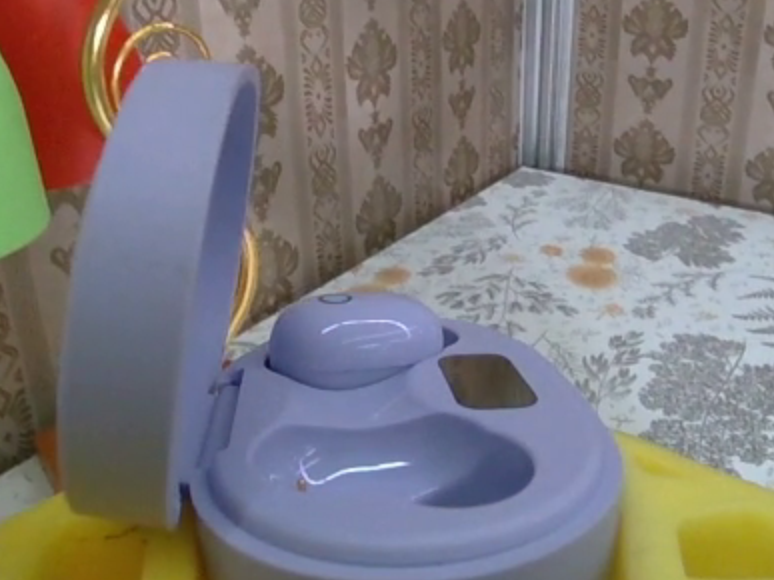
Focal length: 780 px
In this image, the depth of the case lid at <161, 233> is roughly 0.052 m.
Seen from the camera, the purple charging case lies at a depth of 0.055 m.
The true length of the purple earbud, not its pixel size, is 0.020 m.
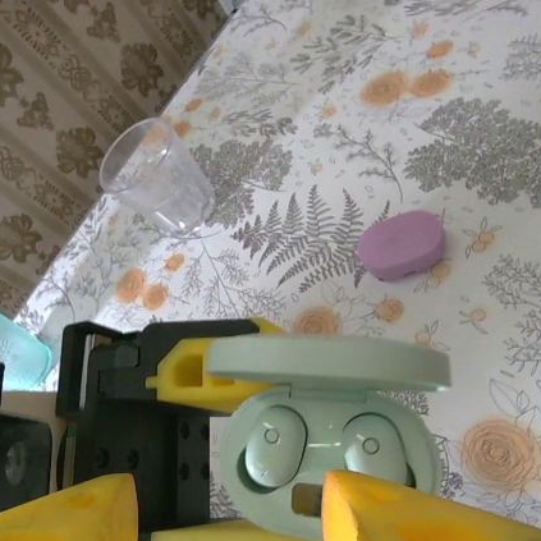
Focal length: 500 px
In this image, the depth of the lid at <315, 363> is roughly 0.106 m.
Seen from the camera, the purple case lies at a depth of 0.347 m.
